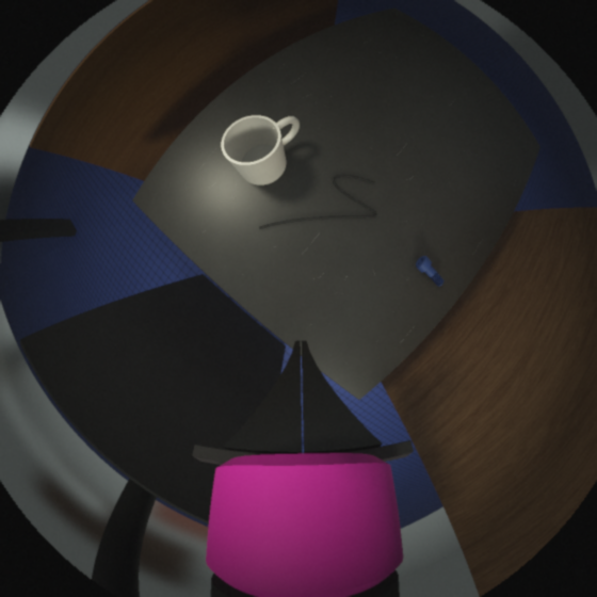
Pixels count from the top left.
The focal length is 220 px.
Hey, is the mug within 80 cm of your fingertips right now?
[A] No
[B] Yes
Answer:
[B] Yes
Should you shift left or right to be lined up with the bolt?
[A] right
[B] left
Answer:
[A] right
How much more must the gripper move forward for its fingers to be level with the bolt?
[A] 10.2 cm
[B] 18.4 cm
Answer:
[B] 18.4 cm
I need to line up with the spot at (x=338, y=322). How far sideways?
[A] 6.3 cm right
[B] 6.3 cm left
Answer:
[A] 6.3 cm right
The spot at (x=327, y=159) — how far ahead of the fingertips along the approach axis?
[A] 13.7 cm
[B] 27.1 cm
Answer:
[B] 27.1 cm
Is the arm lined up on the spot at (x=327, y=159), give or take 5 cm?
[A] No
[B] Yes
Answer:
[A] No
After going 7 cm forward, am I still short of the spot at (x=338, y=322)?
[A] Yes
[B] No
Answer:
[A] Yes
